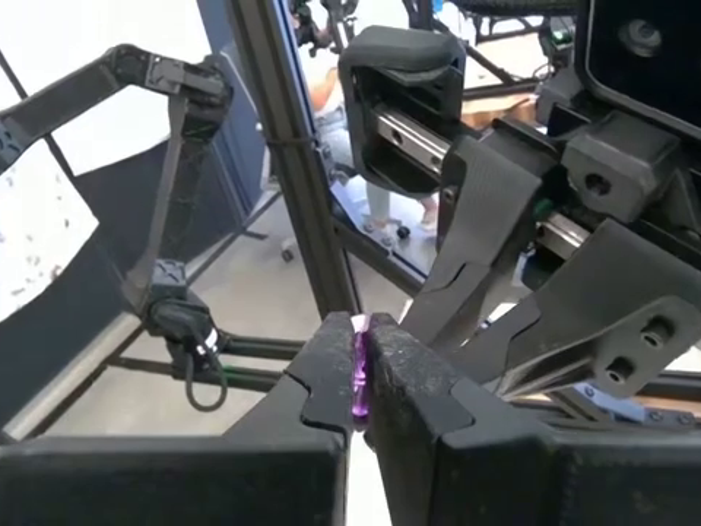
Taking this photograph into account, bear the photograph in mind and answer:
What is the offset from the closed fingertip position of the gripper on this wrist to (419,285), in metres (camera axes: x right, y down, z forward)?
(0.054, 0.000, 0.296)

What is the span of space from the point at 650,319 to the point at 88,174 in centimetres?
263.1

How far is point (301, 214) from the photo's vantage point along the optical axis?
16.34 inches

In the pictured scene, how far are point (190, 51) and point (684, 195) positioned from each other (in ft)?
10.021

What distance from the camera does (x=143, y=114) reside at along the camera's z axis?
2501 millimetres

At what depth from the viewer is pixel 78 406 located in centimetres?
203.3

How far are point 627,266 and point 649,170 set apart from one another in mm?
26

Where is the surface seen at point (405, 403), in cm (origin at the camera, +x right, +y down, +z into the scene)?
(0.8, 2.2, 7.4)

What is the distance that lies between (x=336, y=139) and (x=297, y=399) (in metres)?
0.342

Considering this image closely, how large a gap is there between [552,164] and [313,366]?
0.088 meters

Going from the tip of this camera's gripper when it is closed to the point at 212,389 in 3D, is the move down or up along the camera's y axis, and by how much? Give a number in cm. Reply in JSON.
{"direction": "down", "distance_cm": 17.1}

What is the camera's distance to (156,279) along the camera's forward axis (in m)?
0.555

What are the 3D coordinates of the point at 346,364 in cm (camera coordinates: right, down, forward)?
(-0.1, 1.7, 8.0)

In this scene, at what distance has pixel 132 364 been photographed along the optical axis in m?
2.208

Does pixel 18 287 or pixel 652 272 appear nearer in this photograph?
pixel 652 272

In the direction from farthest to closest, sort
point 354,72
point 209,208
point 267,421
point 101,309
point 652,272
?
point 209,208 → point 101,309 → point 354,72 → point 652,272 → point 267,421

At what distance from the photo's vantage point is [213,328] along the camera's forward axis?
24.99 inches

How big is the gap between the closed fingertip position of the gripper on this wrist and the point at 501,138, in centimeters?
7.1

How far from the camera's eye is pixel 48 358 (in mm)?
2164

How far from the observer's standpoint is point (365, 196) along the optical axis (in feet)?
1.363

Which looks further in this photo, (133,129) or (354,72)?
(133,129)

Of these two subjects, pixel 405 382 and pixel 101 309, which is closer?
pixel 405 382

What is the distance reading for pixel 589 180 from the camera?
0.131 metres

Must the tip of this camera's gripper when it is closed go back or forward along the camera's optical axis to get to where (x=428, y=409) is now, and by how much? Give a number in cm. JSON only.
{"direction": "back", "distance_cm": 4.3}

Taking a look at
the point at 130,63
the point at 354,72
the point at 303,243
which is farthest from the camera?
the point at 130,63

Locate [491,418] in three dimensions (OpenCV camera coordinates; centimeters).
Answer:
(1.9, 2.1, 6.4)

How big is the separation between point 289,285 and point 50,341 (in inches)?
46.20
